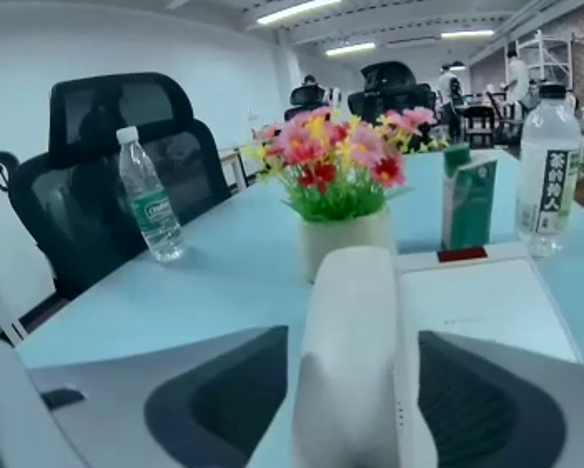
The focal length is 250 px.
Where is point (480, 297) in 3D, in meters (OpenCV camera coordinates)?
(0.119, 0.045, 0.133)

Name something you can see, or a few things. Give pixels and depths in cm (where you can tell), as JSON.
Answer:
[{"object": "green carton", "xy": [468, 204], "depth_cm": 21.1}, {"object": "white handset", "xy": [351, 410]}]

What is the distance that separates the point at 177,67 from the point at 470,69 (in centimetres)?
503.4

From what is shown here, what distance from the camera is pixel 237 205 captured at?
2.048ft

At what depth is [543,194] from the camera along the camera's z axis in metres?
0.18

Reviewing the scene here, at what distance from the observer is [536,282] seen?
120 millimetres

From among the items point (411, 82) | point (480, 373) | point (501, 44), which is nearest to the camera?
point (480, 373)

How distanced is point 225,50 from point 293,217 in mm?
3832

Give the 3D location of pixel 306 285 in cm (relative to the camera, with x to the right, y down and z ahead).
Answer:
(1.6, 5.9, 29.1)

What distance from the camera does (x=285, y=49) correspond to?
391.8cm

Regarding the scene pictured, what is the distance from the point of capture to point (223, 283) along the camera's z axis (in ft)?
1.12

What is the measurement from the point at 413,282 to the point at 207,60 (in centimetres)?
380.4

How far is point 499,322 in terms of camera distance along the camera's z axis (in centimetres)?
11.7

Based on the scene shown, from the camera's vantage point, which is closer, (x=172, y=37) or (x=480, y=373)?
(x=480, y=373)

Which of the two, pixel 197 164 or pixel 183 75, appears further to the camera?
pixel 183 75

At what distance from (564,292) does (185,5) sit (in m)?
4.15

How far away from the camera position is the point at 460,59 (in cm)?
342.2

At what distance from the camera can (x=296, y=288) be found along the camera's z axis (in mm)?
293
